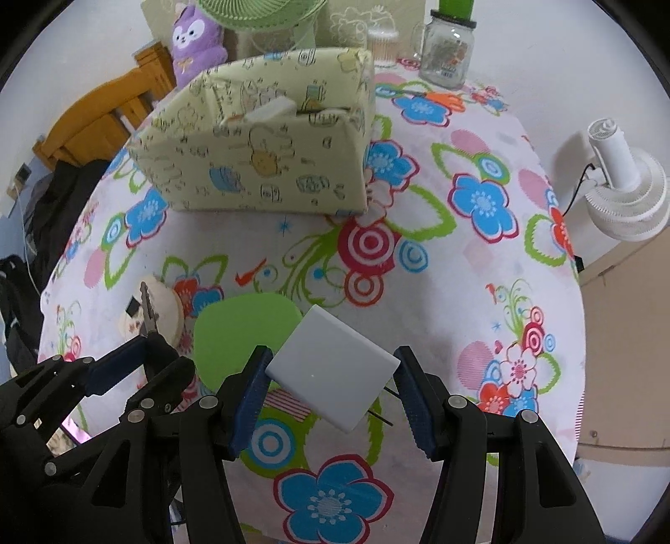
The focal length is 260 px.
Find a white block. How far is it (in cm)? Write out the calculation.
Location: (326, 365)
Opposite edges: (289, 337), (375, 399)
Apparent size = sqrt((375 - 289)^2 + (399 - 337)^2) = 106 px
True size ≈ 4.3 cm
Depth = focal length * true size / apparent size = 260 * 4.3 / 106 = 10.5 cm
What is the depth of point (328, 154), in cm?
14.3
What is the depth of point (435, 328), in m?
0.178
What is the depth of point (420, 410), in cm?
7.6
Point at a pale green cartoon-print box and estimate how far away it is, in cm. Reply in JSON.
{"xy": [205, 159], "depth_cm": 15.4}
